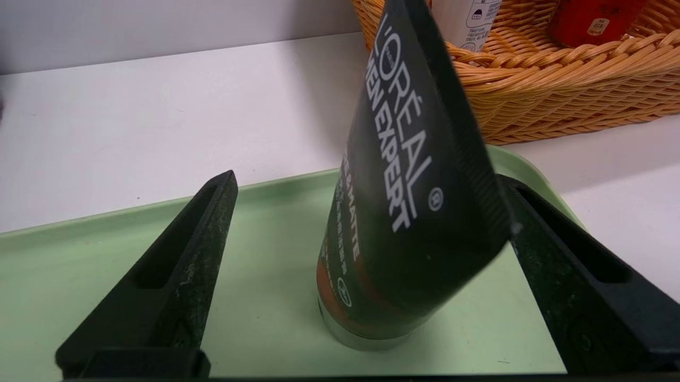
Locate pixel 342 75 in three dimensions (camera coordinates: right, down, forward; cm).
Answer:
(0.3, -9.5, 27.6)

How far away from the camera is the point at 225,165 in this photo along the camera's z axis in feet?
0.71

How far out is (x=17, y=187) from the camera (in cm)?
20.1

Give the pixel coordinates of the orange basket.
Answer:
(558, 95)

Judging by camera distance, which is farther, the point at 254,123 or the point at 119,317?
the point at 254,123

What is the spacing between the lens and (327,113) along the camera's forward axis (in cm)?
24.9

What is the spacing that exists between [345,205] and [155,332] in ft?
0.17

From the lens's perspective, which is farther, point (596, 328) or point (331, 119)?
point (331, 119)

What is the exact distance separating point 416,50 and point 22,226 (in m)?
0.23

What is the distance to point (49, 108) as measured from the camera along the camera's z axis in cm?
24.3

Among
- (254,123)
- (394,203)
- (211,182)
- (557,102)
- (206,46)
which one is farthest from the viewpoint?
(206,46)

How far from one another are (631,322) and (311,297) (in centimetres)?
12.4

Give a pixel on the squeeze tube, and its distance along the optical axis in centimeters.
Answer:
[408, 212], 6.1 centimeters

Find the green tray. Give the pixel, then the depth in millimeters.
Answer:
(105, 276), 168 millimeters

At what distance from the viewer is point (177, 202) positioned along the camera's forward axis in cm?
18.6

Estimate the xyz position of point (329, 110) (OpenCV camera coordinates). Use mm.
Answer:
(-7, -60, 251)

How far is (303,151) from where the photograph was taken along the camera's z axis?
0.23m

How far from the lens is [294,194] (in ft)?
0.66

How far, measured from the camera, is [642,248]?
0.620 feet

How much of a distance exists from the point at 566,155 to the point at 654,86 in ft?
0.19
